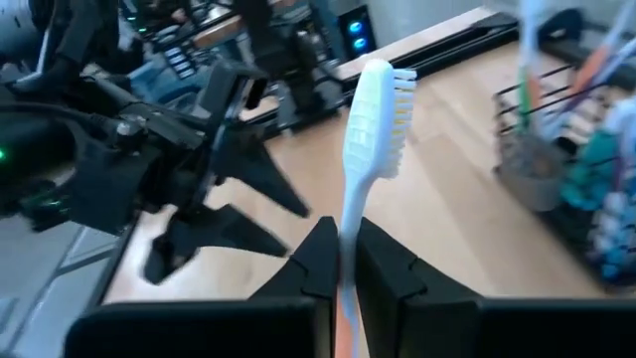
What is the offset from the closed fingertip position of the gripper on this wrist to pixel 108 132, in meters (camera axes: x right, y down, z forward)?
(-0.133, -0.044, 0.080)

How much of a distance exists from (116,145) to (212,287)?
251mm

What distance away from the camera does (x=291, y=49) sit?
49.2 centimetres

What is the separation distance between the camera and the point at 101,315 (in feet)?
0.11

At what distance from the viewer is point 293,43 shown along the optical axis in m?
0.49

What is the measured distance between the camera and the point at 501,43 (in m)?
0.53

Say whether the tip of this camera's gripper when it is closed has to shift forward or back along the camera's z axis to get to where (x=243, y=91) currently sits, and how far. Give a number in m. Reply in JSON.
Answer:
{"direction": "forward", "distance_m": 0.116}

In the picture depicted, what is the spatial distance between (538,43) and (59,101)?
0.59 metres

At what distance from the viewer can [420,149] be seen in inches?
16.74

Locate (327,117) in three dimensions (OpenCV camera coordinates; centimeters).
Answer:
(1.9, -10.3, 56.7)

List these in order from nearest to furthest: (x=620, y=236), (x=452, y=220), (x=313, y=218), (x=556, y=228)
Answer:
(x=620, y=236)
(x=556, y=228)
(x=452, y=220)
(x=313, y=218)

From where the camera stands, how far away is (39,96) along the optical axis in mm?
205

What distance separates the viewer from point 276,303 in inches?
1.37

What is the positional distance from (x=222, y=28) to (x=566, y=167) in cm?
173.1

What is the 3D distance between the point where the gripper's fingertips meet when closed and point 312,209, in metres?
0.31

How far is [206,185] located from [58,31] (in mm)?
135

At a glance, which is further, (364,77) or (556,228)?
(556,228)

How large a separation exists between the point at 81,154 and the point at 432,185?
332mm

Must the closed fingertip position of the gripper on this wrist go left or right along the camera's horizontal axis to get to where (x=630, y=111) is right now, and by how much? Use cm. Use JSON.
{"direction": "right", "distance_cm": 17.4}

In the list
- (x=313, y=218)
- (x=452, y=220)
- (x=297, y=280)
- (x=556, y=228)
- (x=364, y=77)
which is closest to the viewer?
(x=297, y=280)

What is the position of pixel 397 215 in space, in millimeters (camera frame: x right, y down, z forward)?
(92, 44, 362)

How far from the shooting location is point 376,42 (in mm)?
2281

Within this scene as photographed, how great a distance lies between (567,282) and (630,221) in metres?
0.07

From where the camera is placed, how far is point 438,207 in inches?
13.72

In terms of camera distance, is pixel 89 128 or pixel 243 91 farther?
pixel 243 91

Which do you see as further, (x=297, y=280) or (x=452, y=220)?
(x=452, y=220)

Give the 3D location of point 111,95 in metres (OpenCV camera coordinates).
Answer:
(-0.149, -0.059, 0.233)
